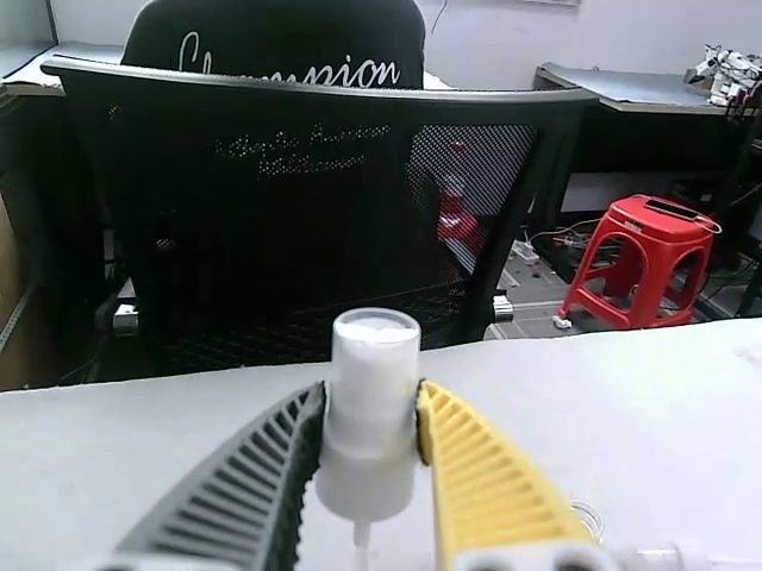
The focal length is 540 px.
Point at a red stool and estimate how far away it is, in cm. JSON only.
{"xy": [649, 257], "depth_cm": 164.9}
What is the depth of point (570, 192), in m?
2.30
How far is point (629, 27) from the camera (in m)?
2.05
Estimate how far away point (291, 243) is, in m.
0.59
